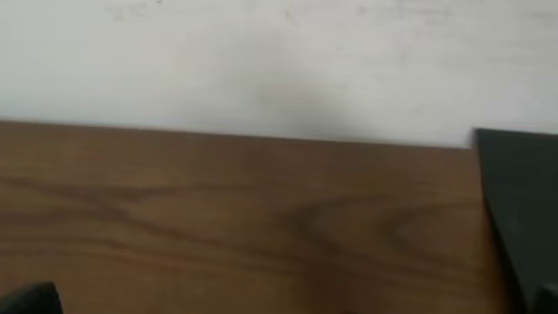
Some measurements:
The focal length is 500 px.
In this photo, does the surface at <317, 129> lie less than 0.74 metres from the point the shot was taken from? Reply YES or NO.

YES.

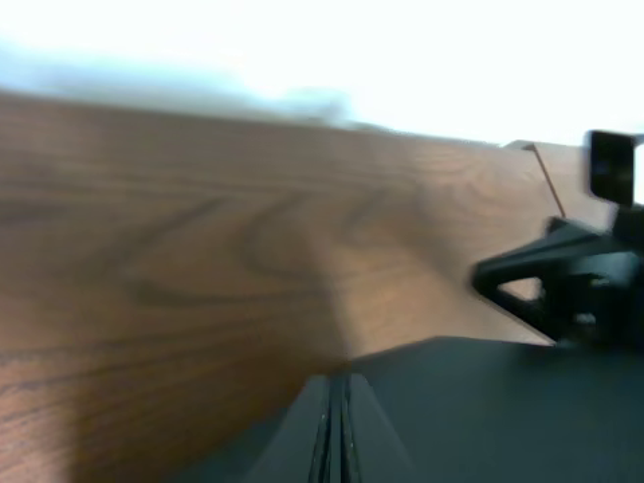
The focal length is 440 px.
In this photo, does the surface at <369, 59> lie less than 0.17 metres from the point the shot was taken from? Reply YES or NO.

NO.

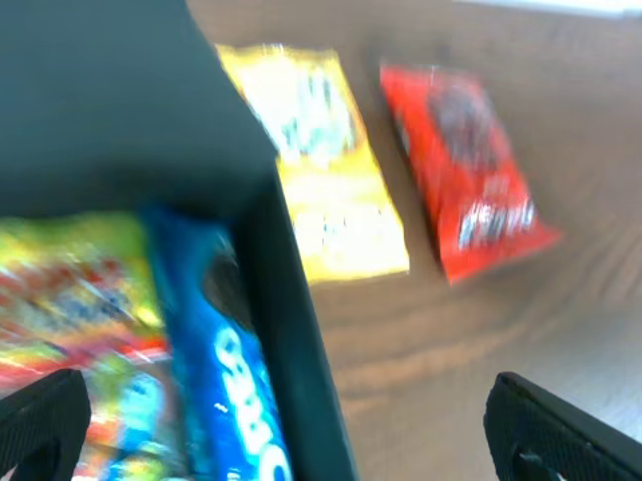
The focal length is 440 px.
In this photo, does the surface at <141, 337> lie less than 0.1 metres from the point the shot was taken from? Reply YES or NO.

NO.

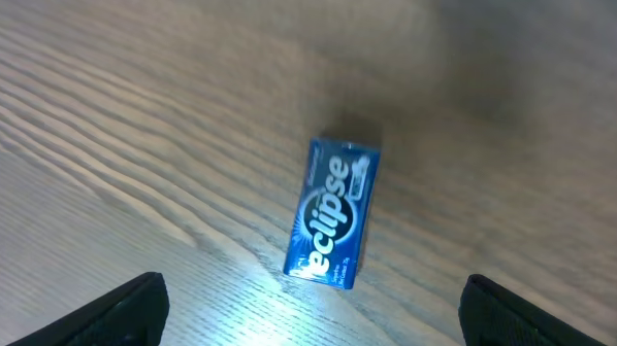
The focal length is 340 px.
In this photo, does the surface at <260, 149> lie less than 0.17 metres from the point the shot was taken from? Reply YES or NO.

NO.

